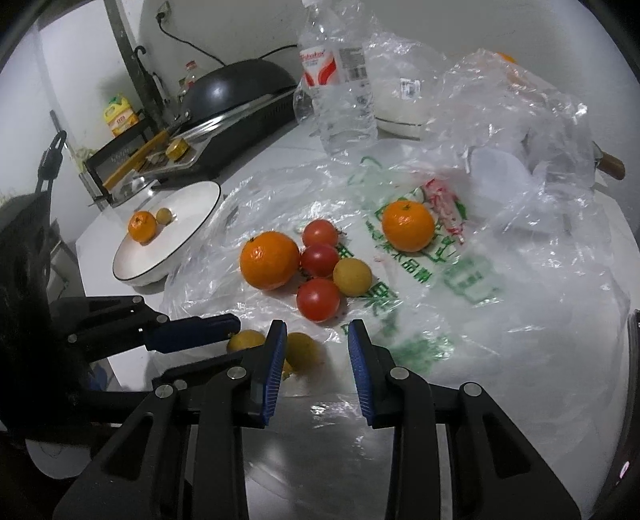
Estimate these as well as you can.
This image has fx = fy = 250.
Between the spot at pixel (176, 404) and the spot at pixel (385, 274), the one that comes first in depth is the spot at pixel (176, 404).
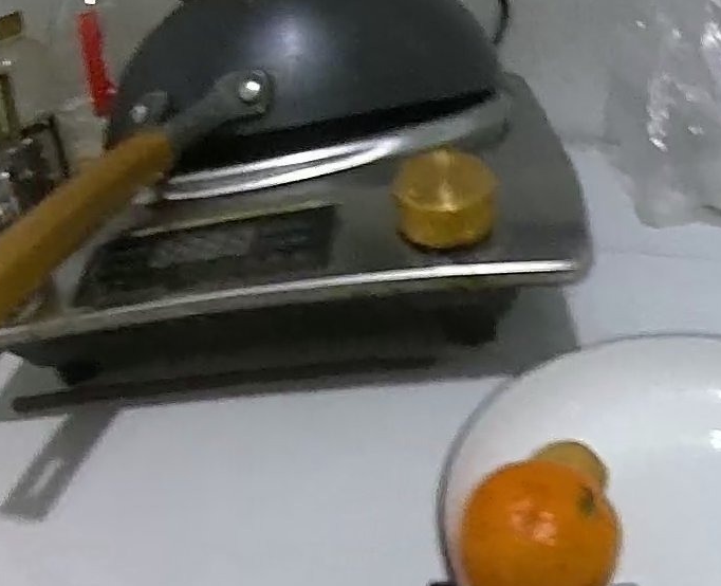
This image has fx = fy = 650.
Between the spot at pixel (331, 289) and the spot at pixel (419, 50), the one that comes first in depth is the spot at pixel (331, 289).
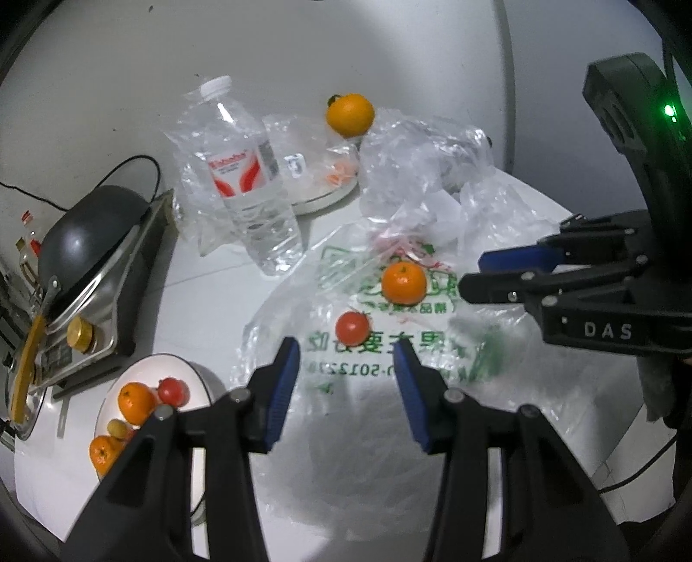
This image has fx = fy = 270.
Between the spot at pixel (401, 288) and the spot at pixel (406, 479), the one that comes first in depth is the spot at pixel (406, 479).
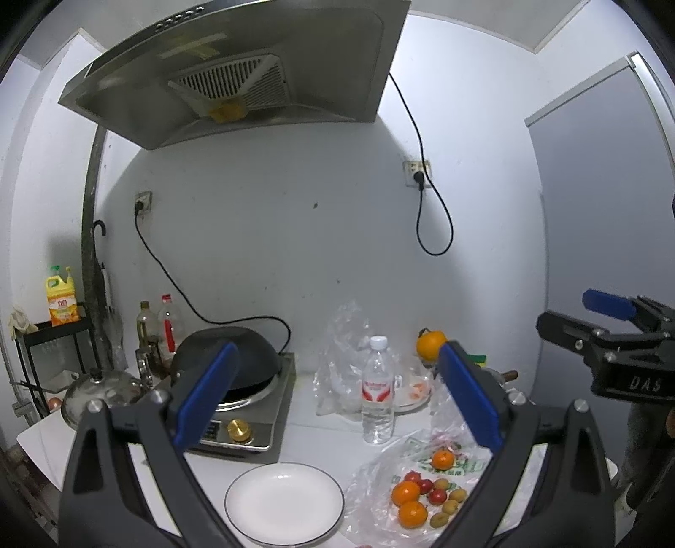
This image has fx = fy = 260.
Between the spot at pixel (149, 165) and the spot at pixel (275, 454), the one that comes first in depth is the spot at pixel (275, 454).
